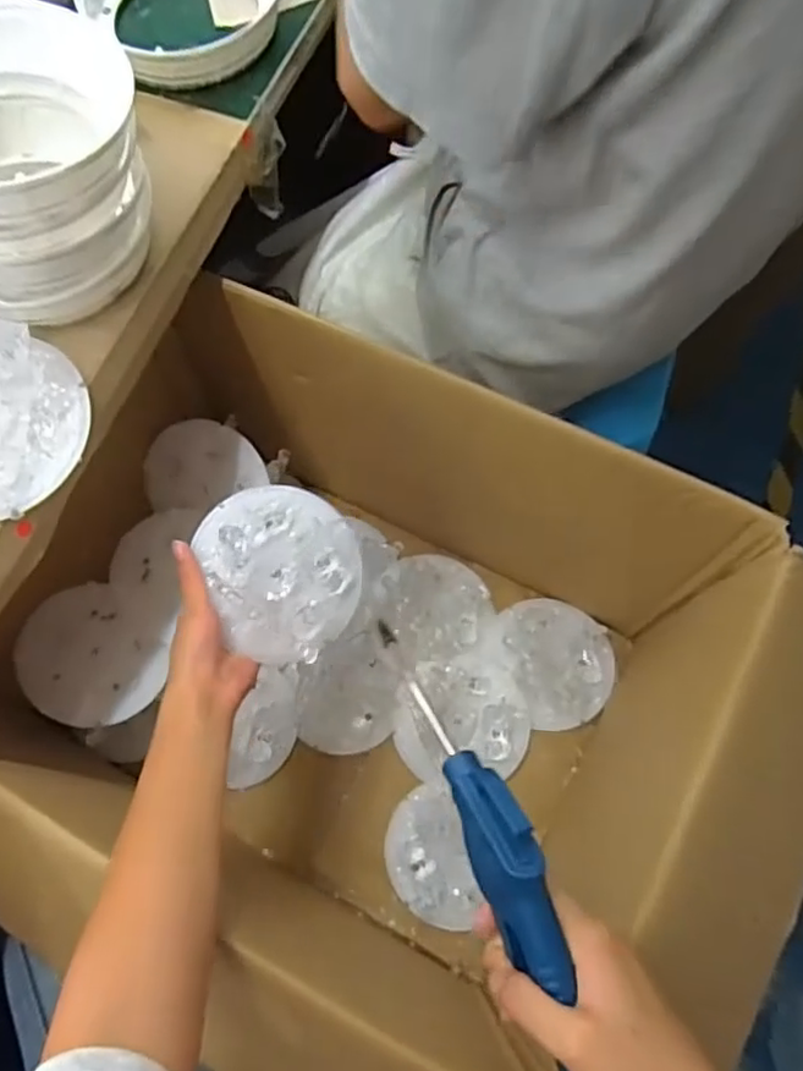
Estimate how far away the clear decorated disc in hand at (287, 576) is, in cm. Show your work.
Endpoints: (280, 485), (280, 667)
Actual size ≈ 13.6 cm
Size in the image = 667 - 485 = 182 px
Focal length ≈ 750 px
Depth = focal length × actual size / size in the image = 750 × 13.6 / 182 = 56.0 cm
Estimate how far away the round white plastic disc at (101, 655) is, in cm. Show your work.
Endpoints: (12, 653), (169, 653)
Actual size ≈ 13.4 cm
Size in the image = 169 - 12 = 157 px
Depth = focal length × actual size / size in the image = 750 × 13.4 / 157 = 64.0 cm
